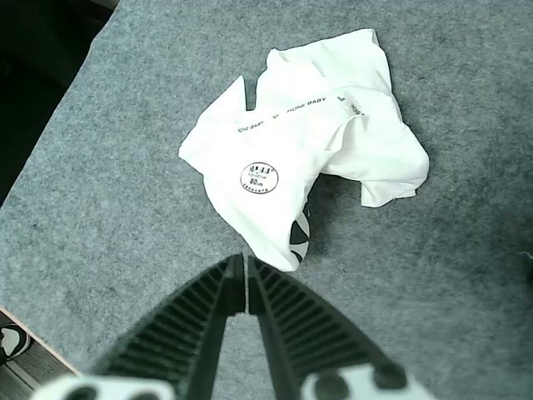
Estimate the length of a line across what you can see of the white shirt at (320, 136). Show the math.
Actual size: about 17.0 cm
Edges: (212, 205), (392, 91)
Size in the image = sqrt((392 - 212)^2 + (205 - 91)^2) = 213 px
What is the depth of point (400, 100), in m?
0.313
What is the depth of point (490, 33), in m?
0.305
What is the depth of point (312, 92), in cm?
29.9
